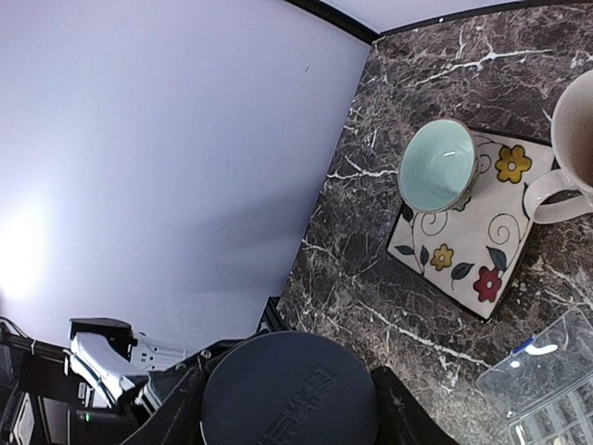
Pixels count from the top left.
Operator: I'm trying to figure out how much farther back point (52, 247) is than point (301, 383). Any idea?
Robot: About 51.8 cm
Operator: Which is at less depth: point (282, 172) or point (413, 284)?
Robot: Point (413, 284)
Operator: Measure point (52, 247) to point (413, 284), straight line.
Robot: About 74.6 cm
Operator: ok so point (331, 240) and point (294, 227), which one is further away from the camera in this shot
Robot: Point (294, 227)
